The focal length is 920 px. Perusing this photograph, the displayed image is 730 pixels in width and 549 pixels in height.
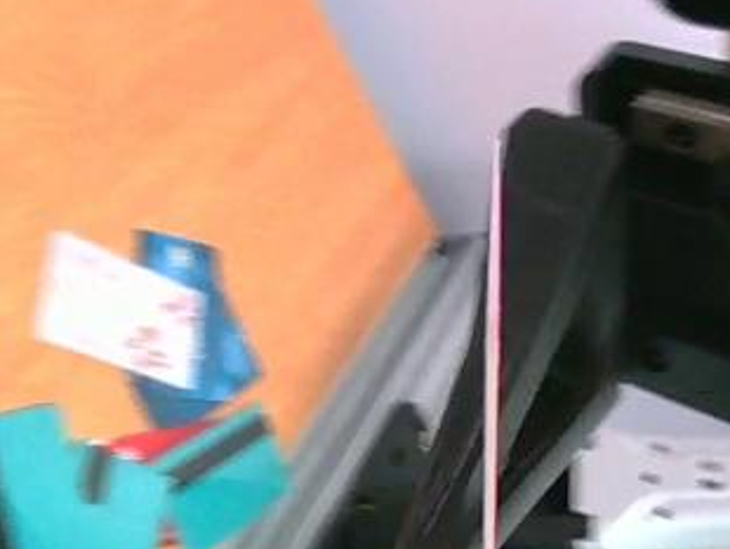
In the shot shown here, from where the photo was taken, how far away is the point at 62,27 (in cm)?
47.2

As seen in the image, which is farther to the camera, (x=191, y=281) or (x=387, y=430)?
(x=387, y=430)

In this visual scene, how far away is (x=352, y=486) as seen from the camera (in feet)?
1.79

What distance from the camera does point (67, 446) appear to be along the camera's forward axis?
0.41 metres

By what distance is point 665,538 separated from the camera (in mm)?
424

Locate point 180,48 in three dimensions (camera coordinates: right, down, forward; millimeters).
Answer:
(-102, -126, 538)

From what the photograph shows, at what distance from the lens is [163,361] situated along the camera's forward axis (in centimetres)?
46.7

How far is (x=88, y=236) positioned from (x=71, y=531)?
135 millimetres

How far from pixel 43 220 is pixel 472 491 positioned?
0.34 m

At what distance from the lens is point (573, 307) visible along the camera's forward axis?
0.14 m

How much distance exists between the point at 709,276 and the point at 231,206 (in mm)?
400

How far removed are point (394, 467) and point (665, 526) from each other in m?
0.20

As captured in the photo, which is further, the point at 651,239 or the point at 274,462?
the point at 274,462

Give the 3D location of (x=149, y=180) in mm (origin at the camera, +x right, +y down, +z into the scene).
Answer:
(-109, -48, 493)

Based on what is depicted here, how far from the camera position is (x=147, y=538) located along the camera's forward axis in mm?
431

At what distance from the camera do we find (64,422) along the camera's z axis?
413 millimetres

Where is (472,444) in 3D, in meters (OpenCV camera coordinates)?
(0.016, 0.025, 0.133)

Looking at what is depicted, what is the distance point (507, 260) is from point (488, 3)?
0.56 metres

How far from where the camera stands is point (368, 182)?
0.66 m

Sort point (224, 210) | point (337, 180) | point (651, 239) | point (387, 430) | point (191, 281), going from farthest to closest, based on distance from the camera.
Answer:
point (337, 180), point (387, 430), point (224, 210), point (191, 281), point (651, 239)

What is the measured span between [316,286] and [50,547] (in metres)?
0.24

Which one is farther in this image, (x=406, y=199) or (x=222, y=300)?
(x=406, y=199)

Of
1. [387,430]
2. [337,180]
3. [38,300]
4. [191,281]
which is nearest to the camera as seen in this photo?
[38,300]
